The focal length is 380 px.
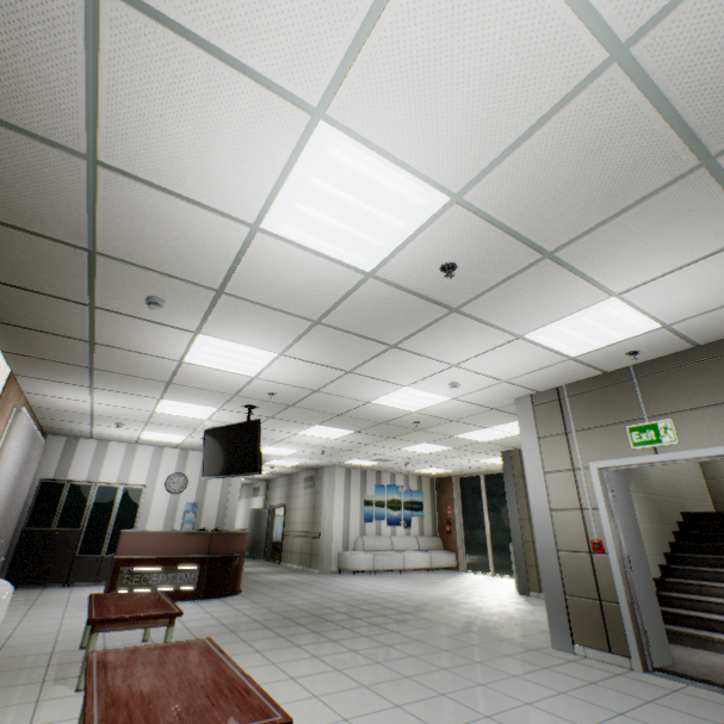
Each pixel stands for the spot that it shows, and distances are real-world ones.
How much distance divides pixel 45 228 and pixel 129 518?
8.90 m

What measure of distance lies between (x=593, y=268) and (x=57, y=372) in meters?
6.83

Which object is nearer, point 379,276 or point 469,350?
point 379,276

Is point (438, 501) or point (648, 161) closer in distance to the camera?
point (648, 161)

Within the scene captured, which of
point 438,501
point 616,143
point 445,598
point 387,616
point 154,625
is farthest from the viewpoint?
point 438,501

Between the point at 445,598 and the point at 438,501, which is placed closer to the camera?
the point at 445,598

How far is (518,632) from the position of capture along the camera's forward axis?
5604 mm

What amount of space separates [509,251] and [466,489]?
43.7 feet

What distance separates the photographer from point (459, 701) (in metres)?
3.31

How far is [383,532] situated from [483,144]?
13.8m

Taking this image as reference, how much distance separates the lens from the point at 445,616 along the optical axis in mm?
6576

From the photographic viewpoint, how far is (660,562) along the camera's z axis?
21.6 ft

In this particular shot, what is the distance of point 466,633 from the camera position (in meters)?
5.48

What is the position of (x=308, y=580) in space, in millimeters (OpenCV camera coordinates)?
(-1470, 5961, 10572)

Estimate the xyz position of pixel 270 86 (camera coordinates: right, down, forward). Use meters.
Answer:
(-0.45, -1.36, 1.86)

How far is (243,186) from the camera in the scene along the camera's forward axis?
241 centimetres

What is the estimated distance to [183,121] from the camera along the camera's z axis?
202 cm

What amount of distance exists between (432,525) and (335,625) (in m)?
10.1

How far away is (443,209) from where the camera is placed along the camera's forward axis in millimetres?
2565

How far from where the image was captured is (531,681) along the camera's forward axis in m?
3.79

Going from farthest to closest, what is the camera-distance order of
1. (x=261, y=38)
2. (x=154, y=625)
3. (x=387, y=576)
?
(x=387, y=576) > (x=154, y=625) > (x=261, y=38)

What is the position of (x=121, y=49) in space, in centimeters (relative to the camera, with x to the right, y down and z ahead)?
(-110, -143, 171)

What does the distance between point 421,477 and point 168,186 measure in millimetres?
14785
